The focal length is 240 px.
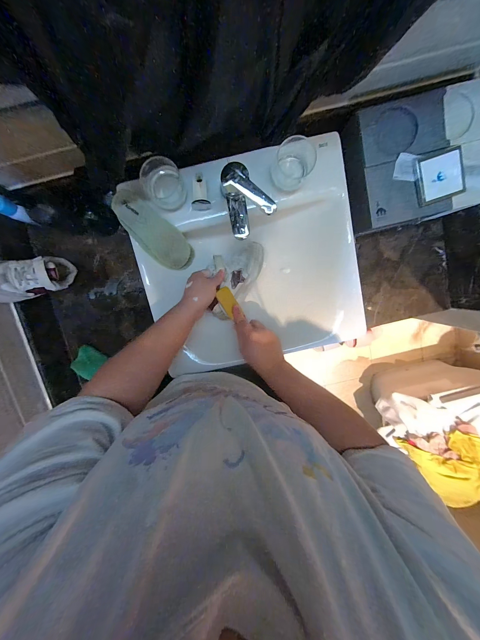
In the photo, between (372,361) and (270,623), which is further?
(372,361)

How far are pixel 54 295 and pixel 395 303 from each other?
915mm

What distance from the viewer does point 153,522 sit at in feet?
0.587

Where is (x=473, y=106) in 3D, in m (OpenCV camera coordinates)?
(0.451, -0.414, 0.453)

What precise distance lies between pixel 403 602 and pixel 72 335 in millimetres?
756

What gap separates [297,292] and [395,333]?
116.0 centimetres

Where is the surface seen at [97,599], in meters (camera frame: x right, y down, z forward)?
(-0.084, 0.164, 0.141)

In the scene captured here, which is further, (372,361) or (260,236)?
(372,361)

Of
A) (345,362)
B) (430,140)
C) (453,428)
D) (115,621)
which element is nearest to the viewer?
(115,621)

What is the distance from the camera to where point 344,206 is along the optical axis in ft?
1.607

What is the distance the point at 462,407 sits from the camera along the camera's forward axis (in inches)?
40.84

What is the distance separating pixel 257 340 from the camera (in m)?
0.465

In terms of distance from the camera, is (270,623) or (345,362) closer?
(270,623)

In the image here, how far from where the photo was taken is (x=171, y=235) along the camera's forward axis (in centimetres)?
49.9

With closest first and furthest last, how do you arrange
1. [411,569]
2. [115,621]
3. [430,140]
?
[115,621]
[411,569]
[430,140]

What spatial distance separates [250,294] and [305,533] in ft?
1.580

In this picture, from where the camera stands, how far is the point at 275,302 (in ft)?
1.975

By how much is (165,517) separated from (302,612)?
108 mm

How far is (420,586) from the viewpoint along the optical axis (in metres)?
0.168

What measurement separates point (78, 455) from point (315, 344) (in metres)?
0.482

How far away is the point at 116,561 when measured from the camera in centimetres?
15.7

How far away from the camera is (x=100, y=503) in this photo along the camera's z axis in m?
0.183

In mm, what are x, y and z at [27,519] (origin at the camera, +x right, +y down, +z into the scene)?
(-148, 139, 166)
